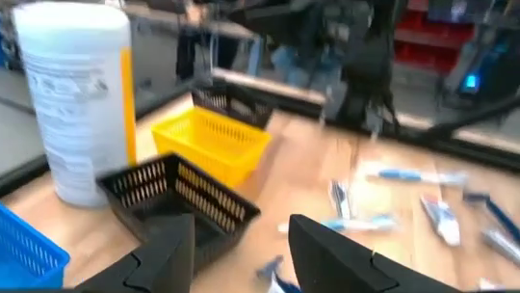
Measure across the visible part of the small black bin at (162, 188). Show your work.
Physical size ≈ 15.7 cm
Edge pixels: (119, 170), (232, 246)
Apparent size = sqrt((232 - 119)^2 + (246 - 170)^2) = 136 px
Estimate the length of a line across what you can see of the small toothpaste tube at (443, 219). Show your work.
Physical size ≈ 3.4 cm
Edge pixels: (431, 225), (454, 214)
Apparent size = sqrt((454 - 431)^2 + (225 - 214)^2) = 25 px
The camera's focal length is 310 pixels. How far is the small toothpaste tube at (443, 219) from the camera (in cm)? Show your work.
Distance = focal length * physical size / apparent size = 310 * 3.4 / 25 = 42.2 cm
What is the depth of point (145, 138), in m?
0.543
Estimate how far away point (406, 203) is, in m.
0.457
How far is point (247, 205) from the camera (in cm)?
33.3
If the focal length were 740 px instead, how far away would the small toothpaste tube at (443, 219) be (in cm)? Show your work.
Distance = focal length * physical size / apparent size = 740 * 3.4 / 25 = 100.6 cm
